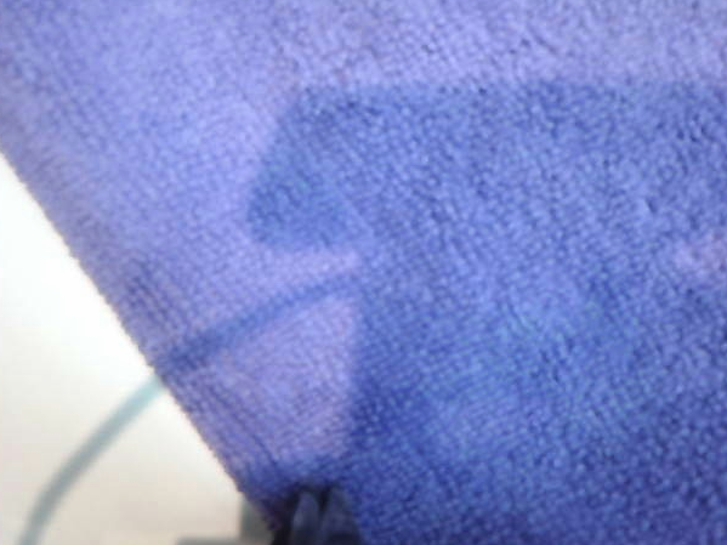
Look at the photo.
Say the depth of the point at 393,92. A rough figure will do. Spell it out.
=> four inches
the point at 205,488 further than 6 inches from cam
=> no
Tell me how far it is between the point at 317,227 and the point at 426,119. A rough figure will do. Spell it out.
=> one inch
Let me know the depth of the point at 328,232. A rough figure will do. Spell it out.
=> four inches
What's the depth of the point at 426,119 in this frame? A rough figure will do. Spell it out.
=> four inches
depth from camera for the point at 648,68
A rough figure will do. Spell it out.
=> four inches
What's the camera's distance to the point at 317,227? A rough figure will do. Spell it out.
=> four inches
What's the depth to the point at 327,319? A rough figure will do. Spell it out.
=> four inches
